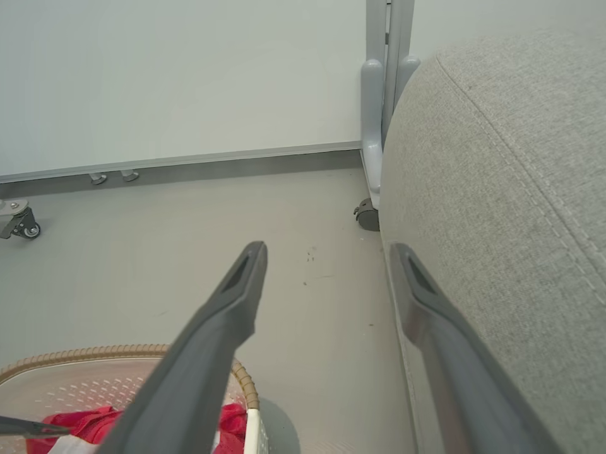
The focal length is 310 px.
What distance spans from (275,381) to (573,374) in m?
0.368

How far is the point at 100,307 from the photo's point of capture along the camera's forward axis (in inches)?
21.05

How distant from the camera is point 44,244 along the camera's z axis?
670mm

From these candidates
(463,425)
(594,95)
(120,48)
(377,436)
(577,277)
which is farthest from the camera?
(120,48)

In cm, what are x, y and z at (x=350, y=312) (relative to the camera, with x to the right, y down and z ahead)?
(7.0, 12.9, 46.4)

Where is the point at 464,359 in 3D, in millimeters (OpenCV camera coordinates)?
(35, 29, 65)

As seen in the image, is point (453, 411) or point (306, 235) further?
point (306, 235)

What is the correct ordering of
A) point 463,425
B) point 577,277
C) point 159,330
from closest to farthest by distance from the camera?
1. point 463,425
2. point 577,277
3. point 159,330

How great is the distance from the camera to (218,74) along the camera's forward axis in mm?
568

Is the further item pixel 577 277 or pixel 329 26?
pixel 329 26

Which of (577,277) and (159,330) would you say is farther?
(159,330)

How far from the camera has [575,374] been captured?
4.09 inches

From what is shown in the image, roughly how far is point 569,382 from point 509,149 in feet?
0.395

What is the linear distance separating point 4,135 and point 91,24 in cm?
35.0

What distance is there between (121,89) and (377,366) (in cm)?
65.5

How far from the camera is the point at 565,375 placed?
10.7 centimetres

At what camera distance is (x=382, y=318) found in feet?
1.474

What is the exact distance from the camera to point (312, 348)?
1.429ft

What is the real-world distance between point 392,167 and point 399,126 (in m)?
0.042

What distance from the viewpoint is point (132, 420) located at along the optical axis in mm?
56

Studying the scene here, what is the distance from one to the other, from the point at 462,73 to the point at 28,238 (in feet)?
2.851

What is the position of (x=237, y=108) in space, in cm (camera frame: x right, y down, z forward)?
(-13.0, -23.2, 61.4)

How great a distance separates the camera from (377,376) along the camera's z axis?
0.397 metres
